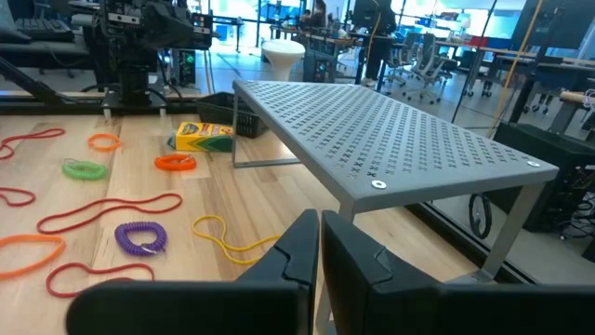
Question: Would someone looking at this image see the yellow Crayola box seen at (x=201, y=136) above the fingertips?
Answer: Yes.

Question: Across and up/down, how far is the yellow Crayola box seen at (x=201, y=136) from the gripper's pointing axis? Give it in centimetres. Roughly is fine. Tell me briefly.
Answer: It's 17 centimetres to the left and 7 centimetres down.

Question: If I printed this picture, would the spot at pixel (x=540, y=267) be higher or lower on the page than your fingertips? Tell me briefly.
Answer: The spot at pixel (x=540, y=267) is lower in the picture.

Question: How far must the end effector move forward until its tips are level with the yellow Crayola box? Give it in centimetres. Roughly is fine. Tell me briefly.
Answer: About 41 centimetres, forward only.

